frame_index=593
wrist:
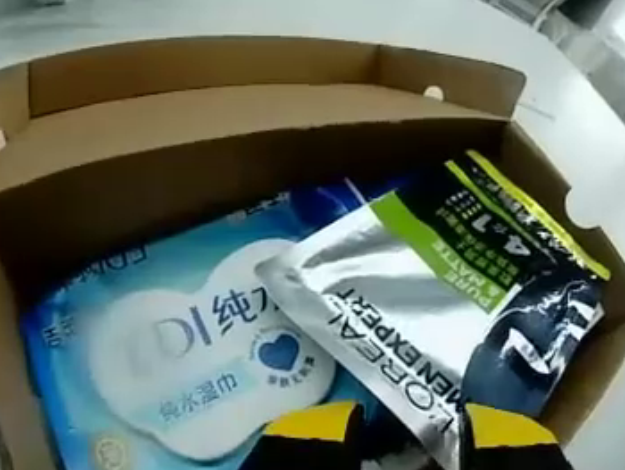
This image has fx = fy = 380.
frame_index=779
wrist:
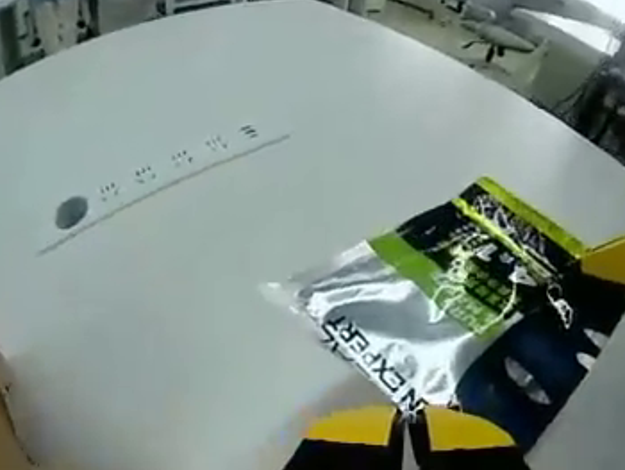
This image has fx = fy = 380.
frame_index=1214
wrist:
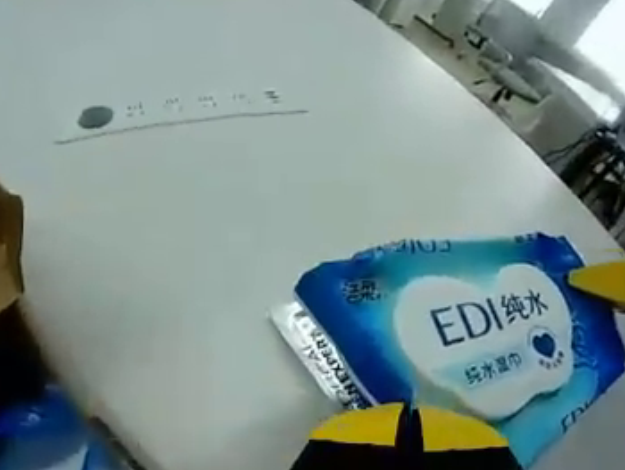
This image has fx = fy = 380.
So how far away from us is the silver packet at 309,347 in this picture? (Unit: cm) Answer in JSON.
{"value_cm": 24.9}

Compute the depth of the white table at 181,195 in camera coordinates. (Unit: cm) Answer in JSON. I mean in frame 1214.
{"value_cm": 30.4}

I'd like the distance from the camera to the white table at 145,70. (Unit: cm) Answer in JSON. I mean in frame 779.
{"value_cm": 52.1}

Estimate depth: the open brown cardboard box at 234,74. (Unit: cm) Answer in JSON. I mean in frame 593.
{"value_cm": 26.3}

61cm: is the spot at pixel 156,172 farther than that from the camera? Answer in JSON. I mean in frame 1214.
{"value": false}

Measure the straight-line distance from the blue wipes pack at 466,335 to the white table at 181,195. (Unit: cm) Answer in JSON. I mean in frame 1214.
{"value_cm": 24.8}

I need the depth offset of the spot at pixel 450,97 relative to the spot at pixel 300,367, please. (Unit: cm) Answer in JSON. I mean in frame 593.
{"value_cm": 11.6}

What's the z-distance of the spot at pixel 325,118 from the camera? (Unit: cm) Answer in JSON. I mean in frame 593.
{"value_cm": 16.1}

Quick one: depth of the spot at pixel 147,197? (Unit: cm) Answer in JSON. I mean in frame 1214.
{"value_cm": 29.1}

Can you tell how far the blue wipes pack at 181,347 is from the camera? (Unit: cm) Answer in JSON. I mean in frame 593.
{"value_cm": 13.5}

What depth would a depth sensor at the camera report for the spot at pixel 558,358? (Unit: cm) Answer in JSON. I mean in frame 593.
{"value_cm": 13.2}

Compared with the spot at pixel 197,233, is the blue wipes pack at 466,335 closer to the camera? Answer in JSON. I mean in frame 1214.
{"value": true}

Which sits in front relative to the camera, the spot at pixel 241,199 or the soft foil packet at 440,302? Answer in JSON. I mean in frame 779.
{"value": "soft foil packet at 440,302"}

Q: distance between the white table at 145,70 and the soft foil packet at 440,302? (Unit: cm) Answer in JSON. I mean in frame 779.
{"value_cm": 57.2}

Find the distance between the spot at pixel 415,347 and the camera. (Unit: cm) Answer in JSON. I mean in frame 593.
{"value_cm": 13.0}

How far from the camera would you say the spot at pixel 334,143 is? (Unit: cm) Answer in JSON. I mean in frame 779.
{"value_cm": 40.5}

